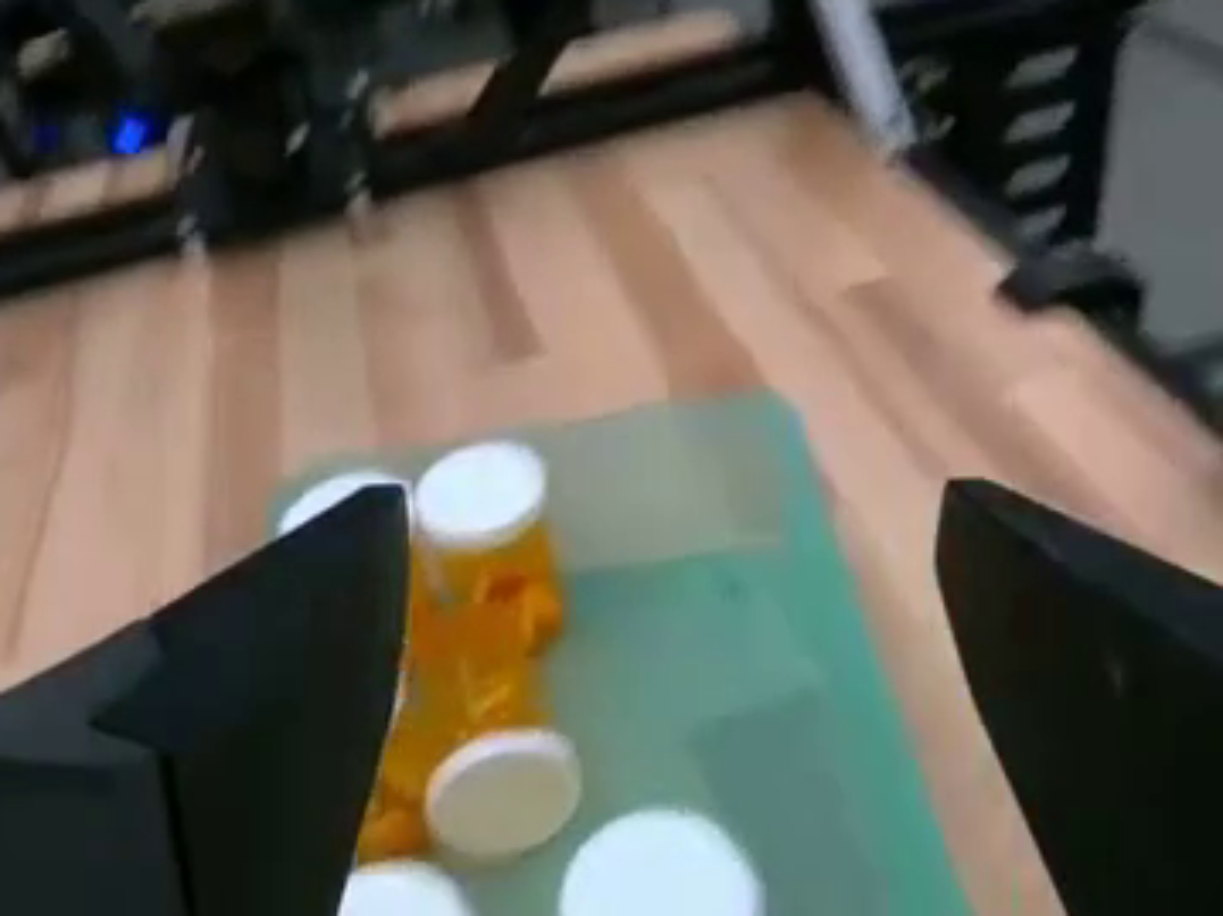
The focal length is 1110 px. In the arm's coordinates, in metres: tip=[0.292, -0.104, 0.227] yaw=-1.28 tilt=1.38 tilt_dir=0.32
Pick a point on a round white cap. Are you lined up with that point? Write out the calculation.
Round white cap: at (502, 788)
Spot straight below the gripper: below the image
Offset right in the image ≈ -0.066 m
Offset up in the image ≈ 0.126 m
Image right, in the arm's axes = (cos(yaw), sin(yaw)) = (cos(-1.28), sin(-1.28)) = (0.287, -0.958)
Image up, in the arm's axes = (-sin(yaw), cos(yaw)) = (0.958, 0.287)
Move = offset right × image right + offset up × image up = -0.066 × (0.287, -0.958) + 0.126 × (0.958, 0.287) = (0.102, 0.099) m
Goal = tip + move = (0.292, -0.104) + (0.102, 0.099) = (0.394, -0.005) m
Distance to move = √(0.102² + 0.099²) = 0.142 m
Lined up (within 0.02 m)? 0.142 ≥ 0.02, so no
